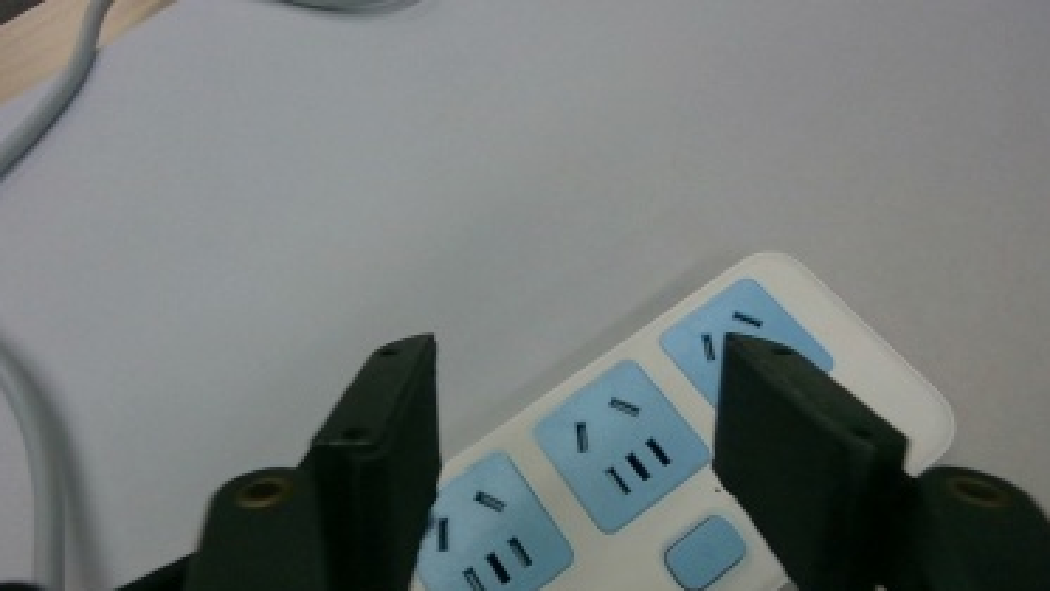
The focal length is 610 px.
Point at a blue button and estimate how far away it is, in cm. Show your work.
Position in the image: (705, 555)
Edge pixels: (676, 576), (734, 531)
Size in pixels = √((734 - 676)² + (576 - 531)²) = 73 px
Physical size ≈ 1.7 cm
Distance from the camera = focal length · physical size / size in pixels = 610 · 1.7 / 73 = 14.2 cm
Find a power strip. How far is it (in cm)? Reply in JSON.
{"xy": [598, 561], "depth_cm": 14.5}
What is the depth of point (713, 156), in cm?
23.1
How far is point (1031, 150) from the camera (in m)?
0.221
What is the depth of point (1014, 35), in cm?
24.7
